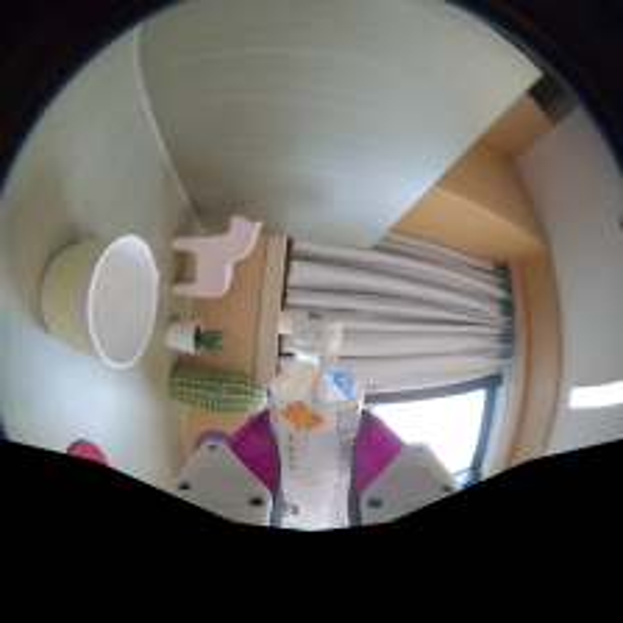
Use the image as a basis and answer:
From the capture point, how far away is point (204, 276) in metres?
0.382

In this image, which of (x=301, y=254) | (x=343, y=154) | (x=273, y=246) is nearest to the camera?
(x=343, y=154)

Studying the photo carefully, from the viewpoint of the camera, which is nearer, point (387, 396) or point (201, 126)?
point (201, 126)

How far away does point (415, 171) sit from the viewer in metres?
0.281

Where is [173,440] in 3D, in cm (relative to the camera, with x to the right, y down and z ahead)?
(-27.2, 25.6, 36.7)

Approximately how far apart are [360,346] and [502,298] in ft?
3.220

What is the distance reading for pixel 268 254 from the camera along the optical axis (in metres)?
0.530

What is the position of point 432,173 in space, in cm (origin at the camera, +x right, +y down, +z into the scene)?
(17.2, -19.6, 27.6)

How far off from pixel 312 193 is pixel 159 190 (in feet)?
0.807

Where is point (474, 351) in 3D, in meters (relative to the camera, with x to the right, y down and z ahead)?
(0.805, 0.204, 1.001)

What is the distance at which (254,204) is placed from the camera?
40.7cm

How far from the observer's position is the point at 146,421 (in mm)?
271

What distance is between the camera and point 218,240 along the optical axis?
363 mm

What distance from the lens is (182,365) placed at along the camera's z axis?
17.55 inches

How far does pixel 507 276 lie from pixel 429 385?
88.1 cm

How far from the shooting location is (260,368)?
0.483 m

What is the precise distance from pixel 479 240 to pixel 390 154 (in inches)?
38.30

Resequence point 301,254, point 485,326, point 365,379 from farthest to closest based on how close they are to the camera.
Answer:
point 485,326 → point 365,379 → point 301,254

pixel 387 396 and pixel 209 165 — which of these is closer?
pixel 209 165

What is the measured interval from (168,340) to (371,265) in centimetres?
69.7

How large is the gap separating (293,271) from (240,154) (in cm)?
48.7

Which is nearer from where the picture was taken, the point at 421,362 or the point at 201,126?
the point at 201,126

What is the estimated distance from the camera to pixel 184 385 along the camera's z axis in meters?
0.379
